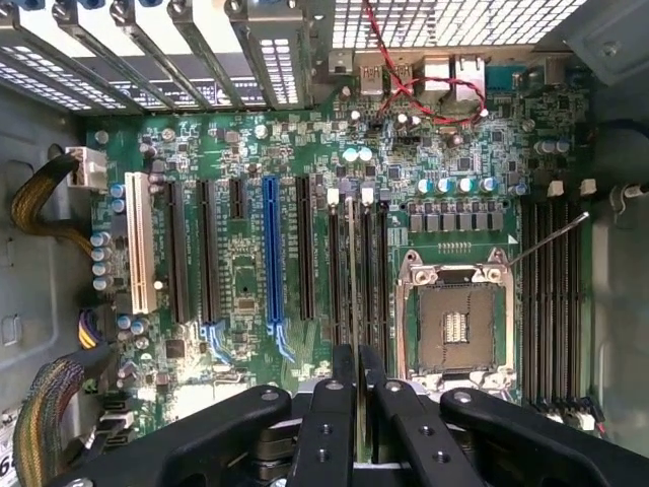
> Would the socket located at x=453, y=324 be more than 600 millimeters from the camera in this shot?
no
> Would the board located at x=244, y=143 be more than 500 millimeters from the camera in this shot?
no
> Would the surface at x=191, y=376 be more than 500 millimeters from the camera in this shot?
no
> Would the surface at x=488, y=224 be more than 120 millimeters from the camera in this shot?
yes
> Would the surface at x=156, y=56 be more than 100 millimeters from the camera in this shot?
yes
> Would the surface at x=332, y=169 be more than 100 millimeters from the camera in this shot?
yes
